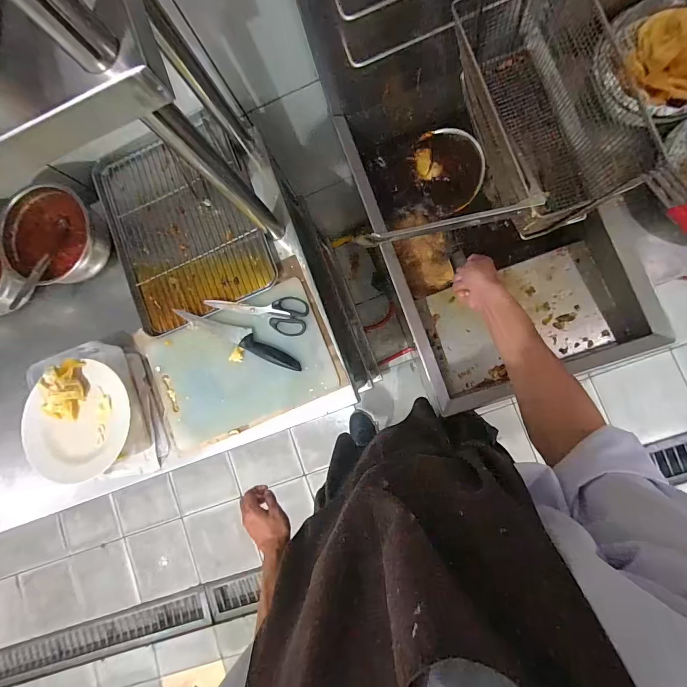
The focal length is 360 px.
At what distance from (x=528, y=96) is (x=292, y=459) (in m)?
1.40

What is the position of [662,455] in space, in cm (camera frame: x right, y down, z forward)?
(119.7, 42.0, 132.6)

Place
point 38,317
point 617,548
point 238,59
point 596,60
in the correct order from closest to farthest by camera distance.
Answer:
point 617,548 < point 238,59 < point 596,60 < point 38,317

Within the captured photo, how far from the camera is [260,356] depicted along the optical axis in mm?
704

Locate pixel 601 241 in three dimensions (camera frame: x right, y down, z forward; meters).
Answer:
(0.463, -0.183, 0.634)

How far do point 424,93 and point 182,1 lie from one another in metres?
0.46

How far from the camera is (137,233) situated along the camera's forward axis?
0.77 m

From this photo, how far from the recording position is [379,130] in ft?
2.57

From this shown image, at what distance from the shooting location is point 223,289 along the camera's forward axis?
734 mm

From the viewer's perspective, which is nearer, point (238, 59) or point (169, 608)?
point (238, 59)

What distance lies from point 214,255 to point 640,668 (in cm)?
77.6

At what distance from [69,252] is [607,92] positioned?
115.9 cm

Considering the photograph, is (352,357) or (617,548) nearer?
(617,548)

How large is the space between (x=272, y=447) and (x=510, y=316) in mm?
1240

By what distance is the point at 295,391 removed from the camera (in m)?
0.69

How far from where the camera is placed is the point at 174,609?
5.503ft

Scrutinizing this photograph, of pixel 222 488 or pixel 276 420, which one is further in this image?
pixel 222 488

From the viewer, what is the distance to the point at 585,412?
0.41 m

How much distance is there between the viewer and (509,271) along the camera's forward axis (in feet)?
2.28

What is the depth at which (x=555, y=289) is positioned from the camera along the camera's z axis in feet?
2.23

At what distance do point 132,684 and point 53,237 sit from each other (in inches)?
79.50

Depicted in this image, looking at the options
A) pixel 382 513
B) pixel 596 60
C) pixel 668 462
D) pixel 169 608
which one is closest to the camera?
pixel 382 513

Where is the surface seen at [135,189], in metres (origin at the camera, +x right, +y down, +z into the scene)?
(-0.449, -0.332, 0.788)
